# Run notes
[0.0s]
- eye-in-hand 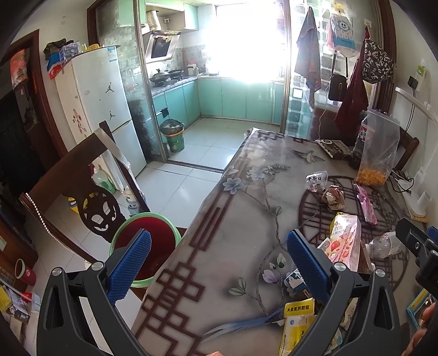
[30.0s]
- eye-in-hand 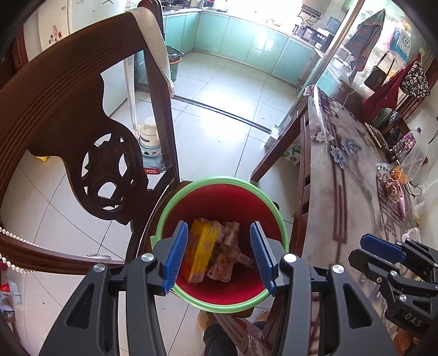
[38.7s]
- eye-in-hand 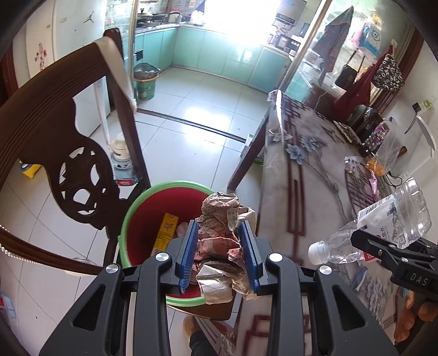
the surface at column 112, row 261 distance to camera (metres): 0.4
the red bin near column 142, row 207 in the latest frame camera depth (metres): 0.3
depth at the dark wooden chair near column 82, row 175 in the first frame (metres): 0.4
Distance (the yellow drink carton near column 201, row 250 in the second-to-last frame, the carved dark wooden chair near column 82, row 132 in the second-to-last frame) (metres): 0.3
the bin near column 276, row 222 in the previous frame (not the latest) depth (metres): 0.3
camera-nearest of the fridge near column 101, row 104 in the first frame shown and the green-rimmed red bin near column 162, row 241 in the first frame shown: green-rimmed red bin
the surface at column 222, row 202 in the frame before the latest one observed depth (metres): 0.4
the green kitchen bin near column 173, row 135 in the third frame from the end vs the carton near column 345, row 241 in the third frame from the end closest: carton
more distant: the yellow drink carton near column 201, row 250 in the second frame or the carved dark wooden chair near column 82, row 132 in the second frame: yellow drink carton
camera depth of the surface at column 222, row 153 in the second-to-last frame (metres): 1.2
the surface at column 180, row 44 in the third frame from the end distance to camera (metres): 2.3
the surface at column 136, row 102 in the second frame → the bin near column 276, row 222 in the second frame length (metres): 1.5
